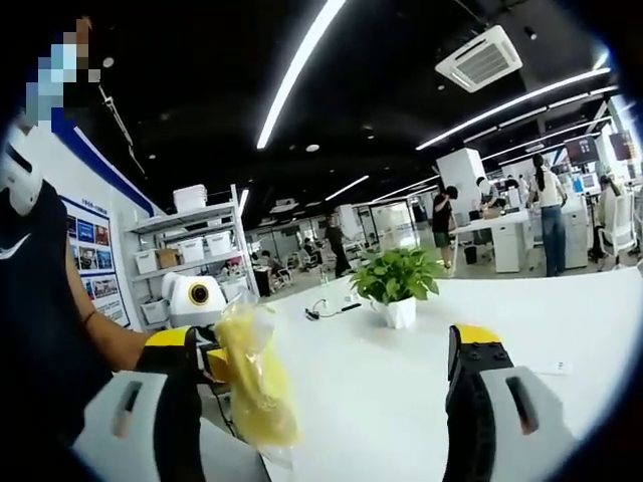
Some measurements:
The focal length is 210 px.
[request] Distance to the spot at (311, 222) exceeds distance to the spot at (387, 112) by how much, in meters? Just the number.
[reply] 3.49
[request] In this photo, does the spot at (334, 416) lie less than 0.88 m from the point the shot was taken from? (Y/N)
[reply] Y.
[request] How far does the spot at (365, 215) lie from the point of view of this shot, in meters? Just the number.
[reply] 5.91
